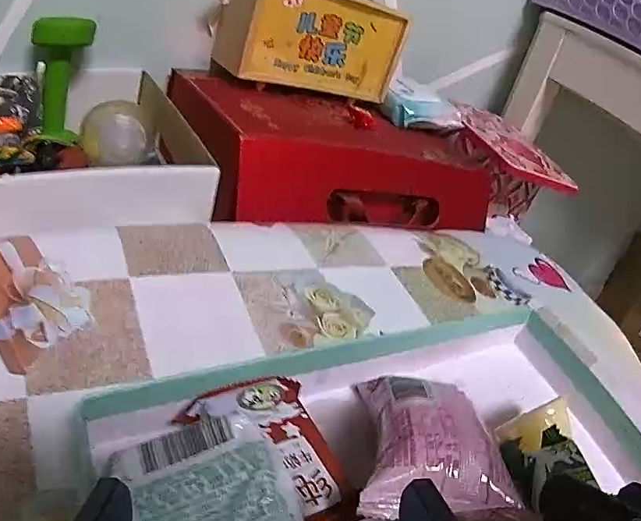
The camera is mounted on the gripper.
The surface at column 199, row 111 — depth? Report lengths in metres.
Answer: 0.468 m
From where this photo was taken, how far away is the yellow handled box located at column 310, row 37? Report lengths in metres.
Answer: 0.520 m
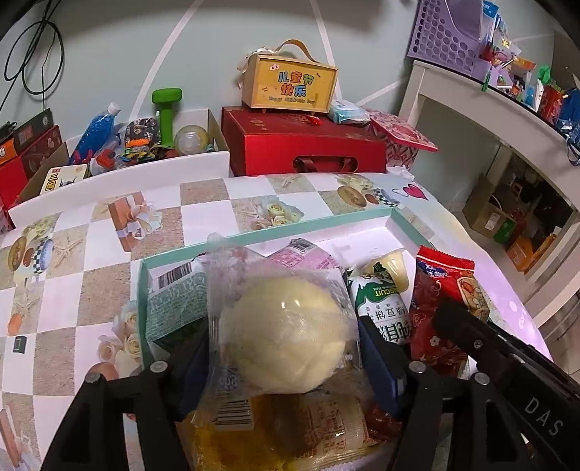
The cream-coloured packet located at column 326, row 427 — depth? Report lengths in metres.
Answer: 0.100 m
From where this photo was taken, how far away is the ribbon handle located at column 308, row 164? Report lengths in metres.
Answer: 0.448 m
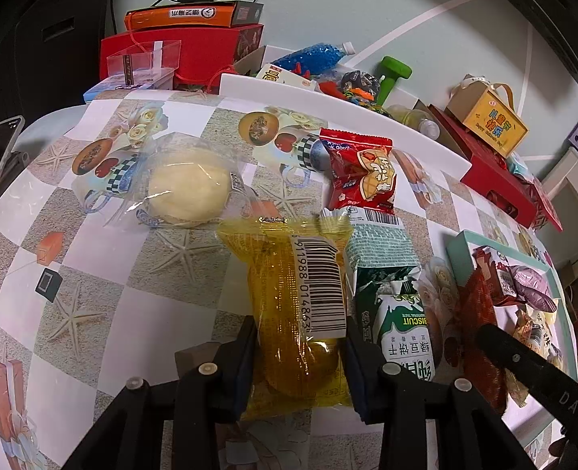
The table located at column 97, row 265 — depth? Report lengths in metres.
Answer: 0.127 m
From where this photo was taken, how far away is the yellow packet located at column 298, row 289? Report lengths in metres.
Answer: 0.098 m
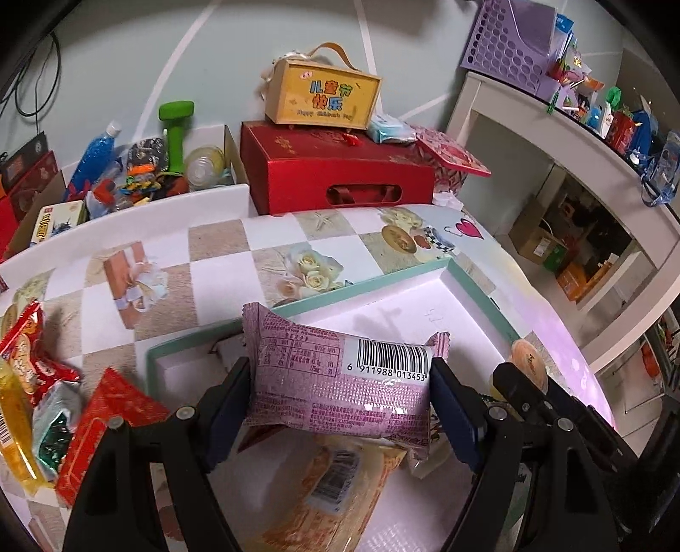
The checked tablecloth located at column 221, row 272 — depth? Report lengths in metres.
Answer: 0.223 m
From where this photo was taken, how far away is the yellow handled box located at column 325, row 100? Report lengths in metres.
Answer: 0.401 m
